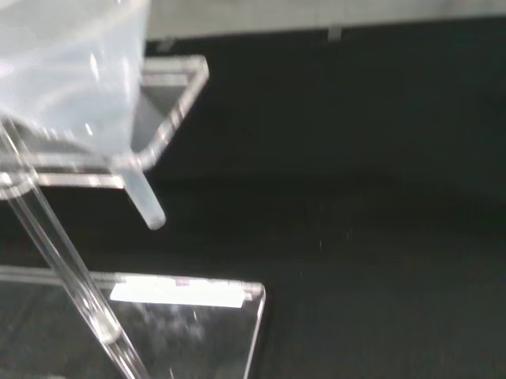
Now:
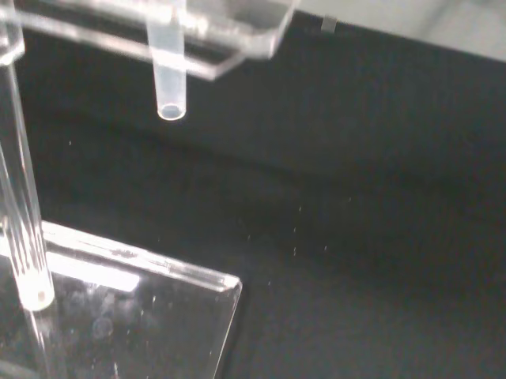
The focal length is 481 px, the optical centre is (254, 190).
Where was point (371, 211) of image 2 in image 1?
[379, 199]
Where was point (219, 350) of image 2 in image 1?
[250, 346]
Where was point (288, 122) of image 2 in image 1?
[299, 137]
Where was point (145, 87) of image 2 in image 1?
[175, 139]
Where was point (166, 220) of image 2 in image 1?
[201, 249]
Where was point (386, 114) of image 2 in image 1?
[391, 104]
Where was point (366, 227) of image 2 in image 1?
[374, 216]
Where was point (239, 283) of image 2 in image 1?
[263, 288]
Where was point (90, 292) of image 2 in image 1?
[146, 319]
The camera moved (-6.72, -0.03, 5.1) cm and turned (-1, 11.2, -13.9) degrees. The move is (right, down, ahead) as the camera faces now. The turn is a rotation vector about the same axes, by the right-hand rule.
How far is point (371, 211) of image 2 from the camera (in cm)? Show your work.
Match in image 1: (379, 199)
Lens distortion: small
Without the rotation = (379, 199) rotated by (1, -11.2, 13.9) degrees = (279, 208)
Parallax in x = 279 - 371 = -92 px
Pixels from centre = 279 - 254 = 25 px
Depth = (focal length * move right - pixels from centre * move ahead) / parallax = (481 * (-6.72) - 25 * 5.1) / (-92) = (-3232.32 - 127.5) / (-92) = -3359.82 / (-92) = 36.5 cm
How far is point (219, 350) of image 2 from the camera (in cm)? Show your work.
Match in image 1: (250, 346)
Lens distortion: small
Without the rotation = (250, 346) rotated by (1, -11.2, 13.9) degrees = (118, 324)
Parallax in x = 118 - 219 = -101 px
Pixels from centre = 118 - 254 = -136 px
Depth = (focal length * move right - pixels from centre * move ahead) / parallax = (481 * (-6.72) - (-136) * 5.1) / (-101) = (-3232.32 - (-693.6)) / (-101) = -2538.72 / (-101) = 25.1 cm
